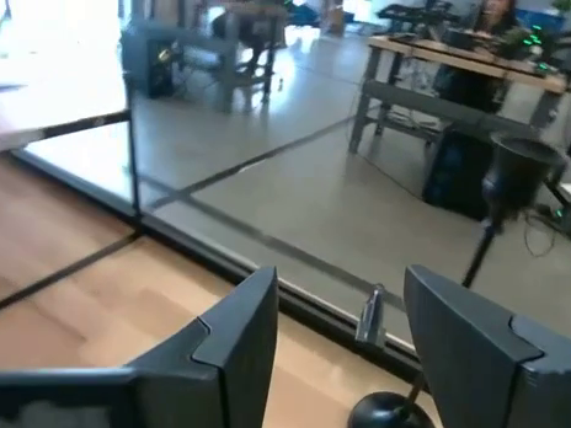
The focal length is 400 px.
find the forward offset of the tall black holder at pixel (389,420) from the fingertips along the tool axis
Around 119 millimeters forward.
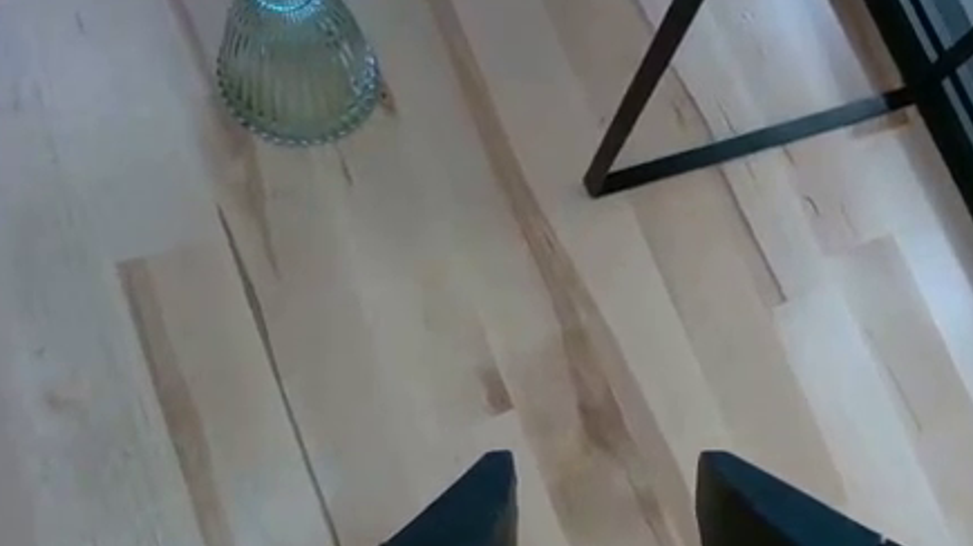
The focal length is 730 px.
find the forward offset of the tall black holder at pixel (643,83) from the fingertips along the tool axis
Around 184 millimeters forward.
